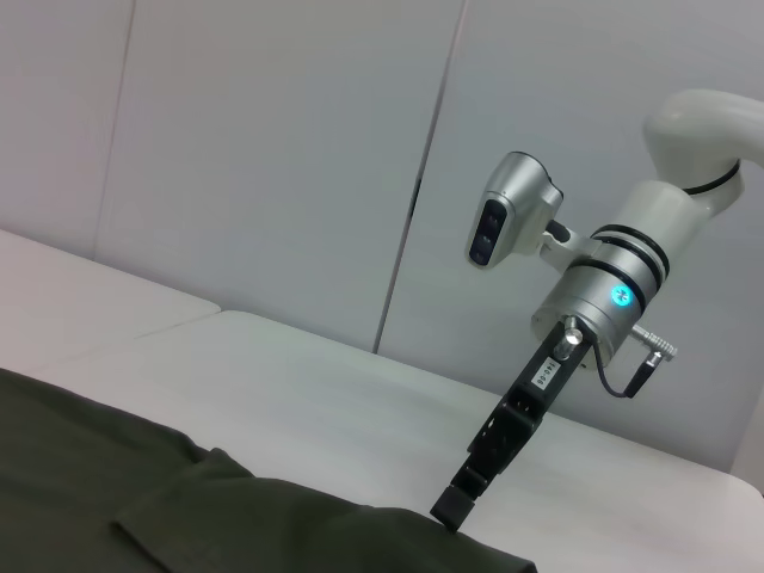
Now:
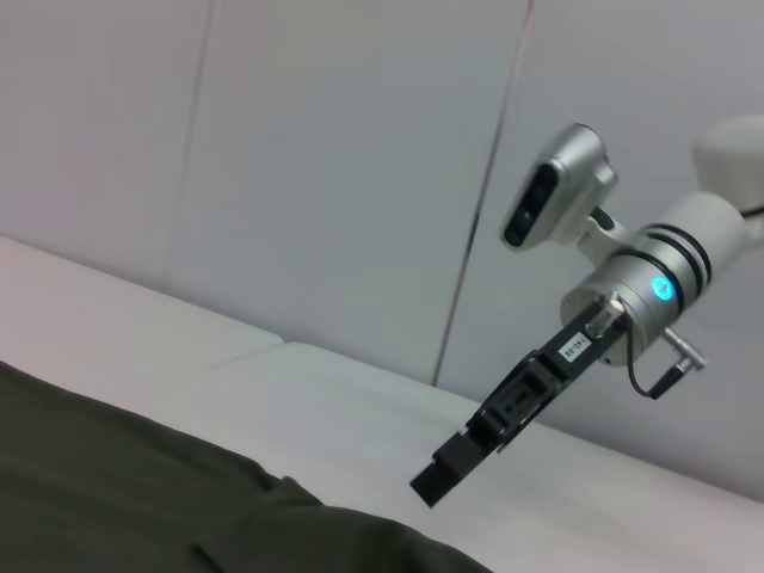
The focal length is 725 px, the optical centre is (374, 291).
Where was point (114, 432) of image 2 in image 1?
[31, 405]
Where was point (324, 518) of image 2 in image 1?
[254, 490]
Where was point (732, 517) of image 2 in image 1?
[665, 479]
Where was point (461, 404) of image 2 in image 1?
[403, 371]
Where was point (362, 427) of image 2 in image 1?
[299, 397]
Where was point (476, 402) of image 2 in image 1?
[417, 370]
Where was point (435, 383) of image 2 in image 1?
[376, 351]
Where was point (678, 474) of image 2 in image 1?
[613, 438]
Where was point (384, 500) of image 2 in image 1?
[320, 470]
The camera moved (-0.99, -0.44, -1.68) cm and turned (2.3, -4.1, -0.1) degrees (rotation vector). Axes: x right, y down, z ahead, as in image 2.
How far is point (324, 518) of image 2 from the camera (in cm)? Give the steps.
Match in image 1: (254, 490)
Lens distortion: small
Corrected for the turn = (254, 490) rotated by (-2.3, 4.1, 0.1) degrees = (305, 519)
Disparity in x = 305 − 324 = -19 px
Pixels from centre = 305 − 374 = -69 px
Depth = (focal length × move right − pixels from centre × move ahead) ÷ disparity = (725 × (-0.99) − (-69) × (-1.68)) ÷ (-19) = (-717.75 − 115.92) ÷ (-19) = -833.67 ÷ (-19) = 43.9 cm
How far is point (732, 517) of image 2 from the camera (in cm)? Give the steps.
Match in image 1: (665, 479)
Lens distortion: small
Corrected for the turn = (665, 479) rotated by (-2.3, 4.1, 0.1) degrees = (731, 518)
Disparity in x = 731 − 732 = -1 px, too small to triangulate
Depth by eye ≈ 66.1 cm
